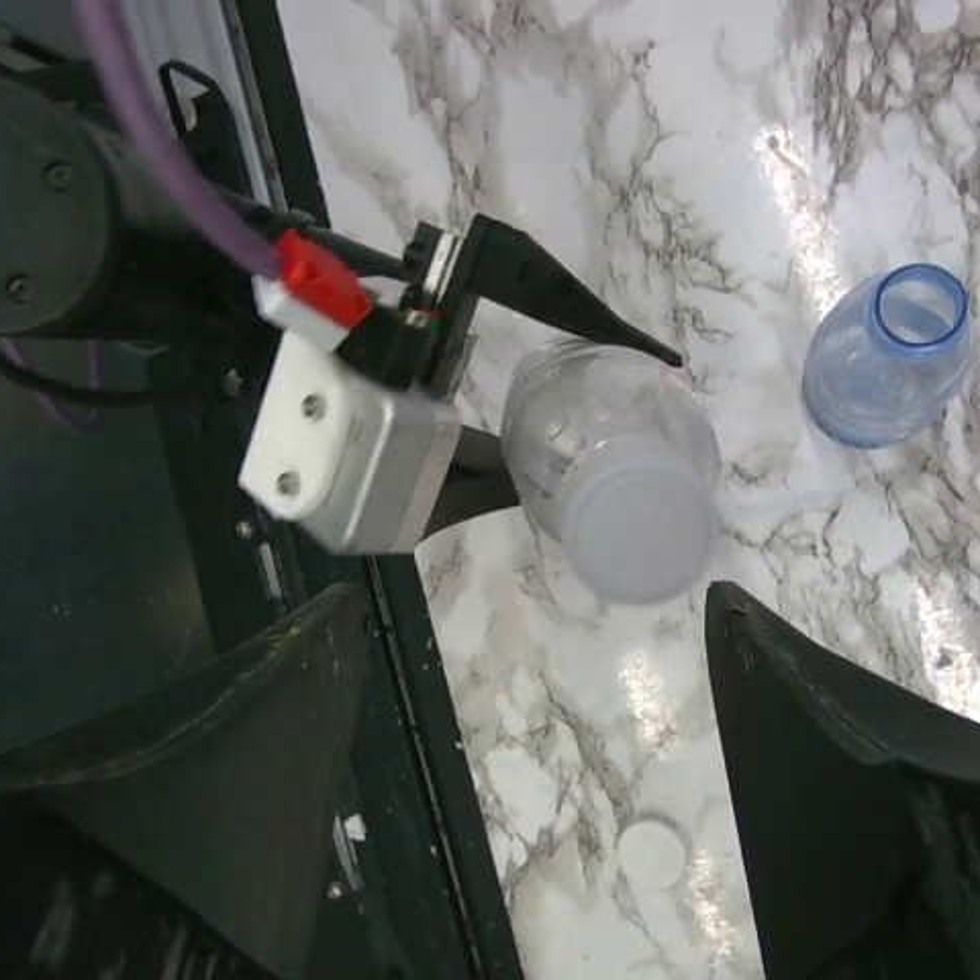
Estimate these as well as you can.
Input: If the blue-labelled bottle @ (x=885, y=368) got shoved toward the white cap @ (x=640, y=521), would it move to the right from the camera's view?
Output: No
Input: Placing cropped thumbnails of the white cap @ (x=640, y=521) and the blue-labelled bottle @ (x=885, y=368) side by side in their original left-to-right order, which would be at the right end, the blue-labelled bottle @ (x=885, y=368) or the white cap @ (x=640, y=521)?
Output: The blue-labelled bottle
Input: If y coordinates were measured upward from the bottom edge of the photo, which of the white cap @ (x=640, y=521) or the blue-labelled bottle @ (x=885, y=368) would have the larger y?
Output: The blue-labelled bottle
